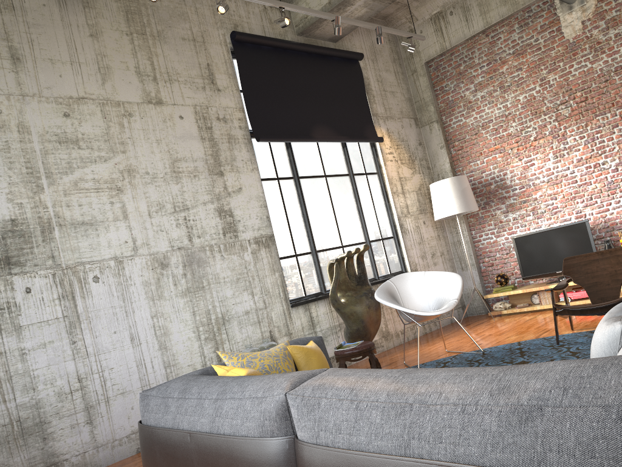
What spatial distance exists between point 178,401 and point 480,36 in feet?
25.7

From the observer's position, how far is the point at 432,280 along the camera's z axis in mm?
6331

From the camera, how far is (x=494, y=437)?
1.30 m

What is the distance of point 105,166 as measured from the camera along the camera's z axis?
5444 millimetres

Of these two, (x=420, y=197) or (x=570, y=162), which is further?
(x=420, y=197)

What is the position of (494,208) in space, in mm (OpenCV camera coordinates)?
(2953, -677, 8682)

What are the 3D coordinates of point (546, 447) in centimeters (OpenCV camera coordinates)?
(53, 44, 120)

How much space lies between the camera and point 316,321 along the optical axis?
6881 mm

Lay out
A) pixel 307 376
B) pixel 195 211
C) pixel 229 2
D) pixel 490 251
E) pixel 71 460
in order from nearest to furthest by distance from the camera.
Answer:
1. pixel 307 376
2. pixel 71 460
3. pixel 195 211
4. pixel 229 2
5. pixel 490 251

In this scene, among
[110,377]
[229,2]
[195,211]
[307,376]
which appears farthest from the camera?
[229,2]

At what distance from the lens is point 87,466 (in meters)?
4.78

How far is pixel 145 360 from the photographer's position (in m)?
5.31

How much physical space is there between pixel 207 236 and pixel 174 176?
76cm

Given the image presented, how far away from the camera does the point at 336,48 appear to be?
27.1 ft

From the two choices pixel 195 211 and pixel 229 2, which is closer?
pixel 195 211

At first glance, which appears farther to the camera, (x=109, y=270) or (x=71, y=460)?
(x=109, y=270)

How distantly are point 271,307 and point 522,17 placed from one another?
5671 millimetres

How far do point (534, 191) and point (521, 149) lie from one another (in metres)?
0.67

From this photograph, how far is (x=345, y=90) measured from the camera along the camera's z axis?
8163 millimetres

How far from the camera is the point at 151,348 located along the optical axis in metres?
5.38

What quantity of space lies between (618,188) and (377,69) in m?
4.06

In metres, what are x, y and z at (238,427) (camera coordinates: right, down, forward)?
(-0.29, 0.71, 2.16)

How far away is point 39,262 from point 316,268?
3436 mm
